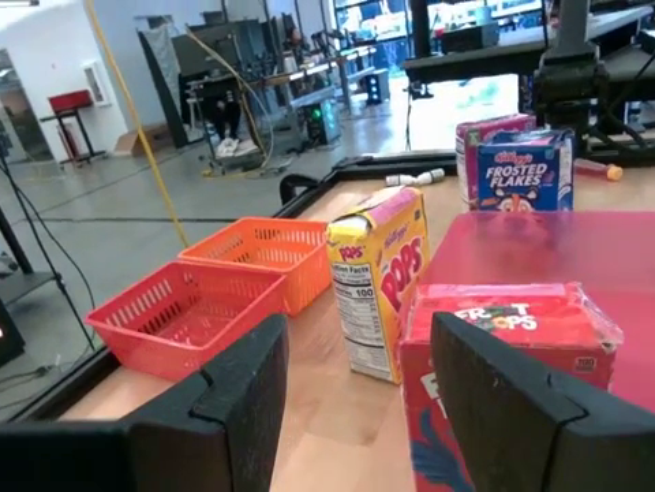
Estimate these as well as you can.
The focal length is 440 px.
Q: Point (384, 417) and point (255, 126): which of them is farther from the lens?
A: Point (255, 126).
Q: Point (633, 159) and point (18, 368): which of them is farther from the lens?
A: Point (18, 368).
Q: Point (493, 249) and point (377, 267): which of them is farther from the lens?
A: Point (493, 249).
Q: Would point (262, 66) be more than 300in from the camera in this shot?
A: No.
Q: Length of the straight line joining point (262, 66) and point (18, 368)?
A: 119.9in.
